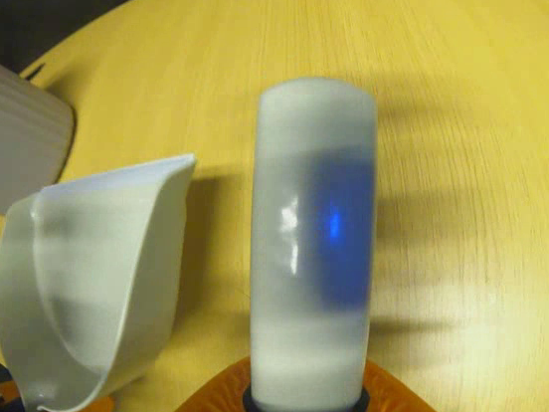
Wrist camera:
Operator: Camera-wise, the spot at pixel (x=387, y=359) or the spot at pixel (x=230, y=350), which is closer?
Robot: the spot at pixel (x=387, y=359)
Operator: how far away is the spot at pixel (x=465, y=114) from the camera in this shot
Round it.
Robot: 18 cm
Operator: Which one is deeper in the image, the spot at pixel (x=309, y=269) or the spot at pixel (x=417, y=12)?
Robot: the spot at pixel (x=417, y=12)
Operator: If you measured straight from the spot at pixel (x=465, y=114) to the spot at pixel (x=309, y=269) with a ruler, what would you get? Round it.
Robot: 18 cm
